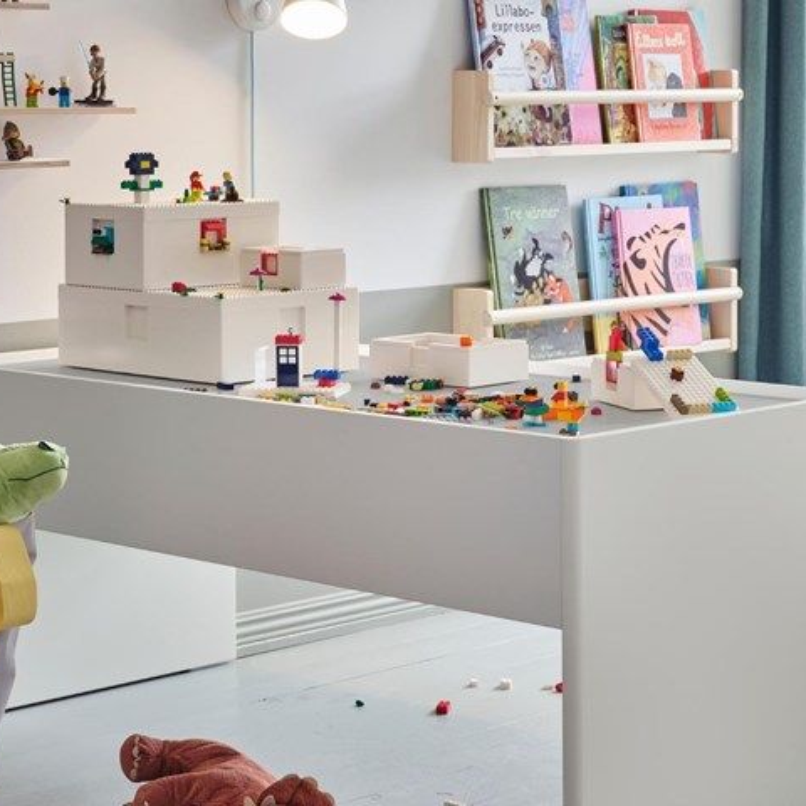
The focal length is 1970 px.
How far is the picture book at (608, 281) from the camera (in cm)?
402.1
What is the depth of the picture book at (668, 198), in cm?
419.1
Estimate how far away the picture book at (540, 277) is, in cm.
389.5
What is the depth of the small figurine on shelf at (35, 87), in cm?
309.0
